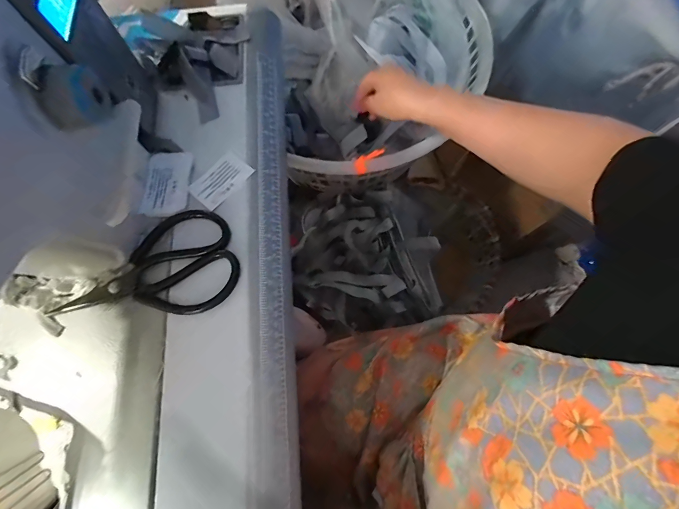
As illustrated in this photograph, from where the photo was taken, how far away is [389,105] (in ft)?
1.40

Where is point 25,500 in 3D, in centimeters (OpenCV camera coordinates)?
(-24.3, 19.0, 24.7)

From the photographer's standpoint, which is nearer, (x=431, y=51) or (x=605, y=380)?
(x=605, y=380)

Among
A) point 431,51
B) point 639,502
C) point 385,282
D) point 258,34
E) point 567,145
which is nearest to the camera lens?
point 639,502

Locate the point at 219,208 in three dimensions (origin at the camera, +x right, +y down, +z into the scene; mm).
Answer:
(-129, -49, 343)

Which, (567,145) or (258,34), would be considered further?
(258,34)

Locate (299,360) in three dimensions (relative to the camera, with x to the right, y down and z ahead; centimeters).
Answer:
(-6.1, 15.8, 48.7)

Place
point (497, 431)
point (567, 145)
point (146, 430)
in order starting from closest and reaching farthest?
point (497, 431)
point (146, 430)
point (567, 145)

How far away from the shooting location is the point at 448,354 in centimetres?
43.8

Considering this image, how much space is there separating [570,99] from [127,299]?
2.594 feet

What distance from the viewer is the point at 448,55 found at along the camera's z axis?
1.659 feet

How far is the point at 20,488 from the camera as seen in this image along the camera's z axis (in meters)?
0.25

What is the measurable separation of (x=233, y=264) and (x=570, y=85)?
2.240 feet

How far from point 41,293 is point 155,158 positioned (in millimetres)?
177

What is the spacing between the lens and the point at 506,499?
7.88 inches

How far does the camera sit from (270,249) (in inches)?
13.42

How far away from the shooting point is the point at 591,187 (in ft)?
1.04

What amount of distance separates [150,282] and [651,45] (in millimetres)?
710

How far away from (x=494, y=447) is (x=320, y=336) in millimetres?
326

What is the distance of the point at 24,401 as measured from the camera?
29.4 centimetres

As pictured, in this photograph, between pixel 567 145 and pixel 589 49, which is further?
pixel 589 49

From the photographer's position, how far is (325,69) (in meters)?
0.57

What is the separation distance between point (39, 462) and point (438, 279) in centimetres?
95.3
